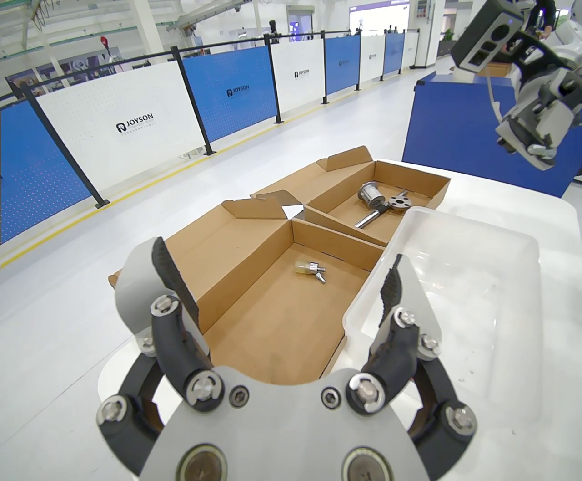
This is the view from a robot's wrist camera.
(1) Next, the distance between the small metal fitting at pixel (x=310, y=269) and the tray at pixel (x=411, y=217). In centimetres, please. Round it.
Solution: 21 centimetres.
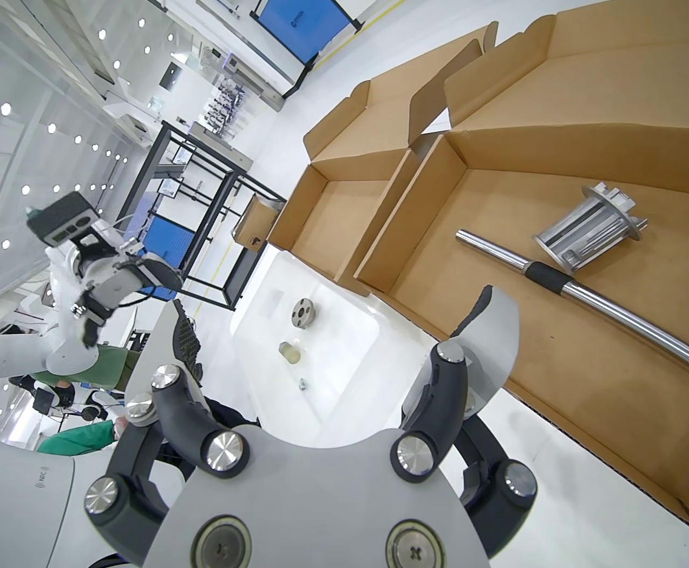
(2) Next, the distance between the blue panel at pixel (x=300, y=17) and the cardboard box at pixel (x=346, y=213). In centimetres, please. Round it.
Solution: 418 centimetres.
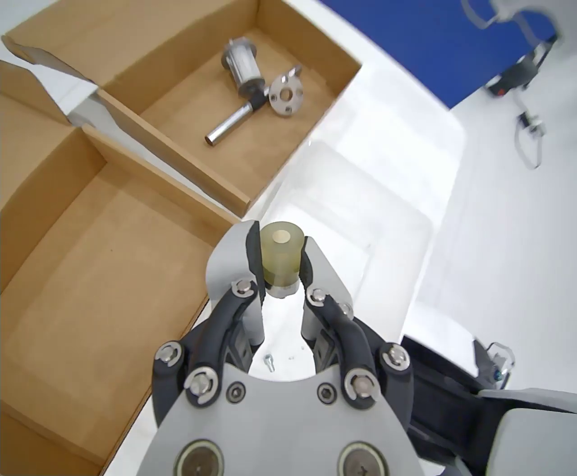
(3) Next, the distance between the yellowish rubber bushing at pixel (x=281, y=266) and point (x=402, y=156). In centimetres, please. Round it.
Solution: 42 centimetres.
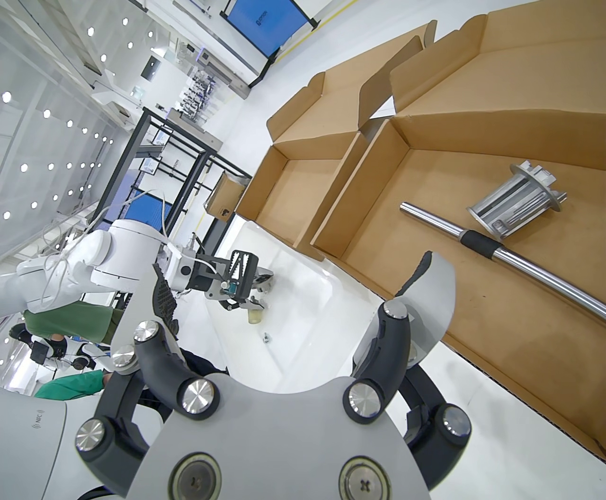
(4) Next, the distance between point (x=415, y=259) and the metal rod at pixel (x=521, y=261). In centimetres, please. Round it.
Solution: 10 centimetres.
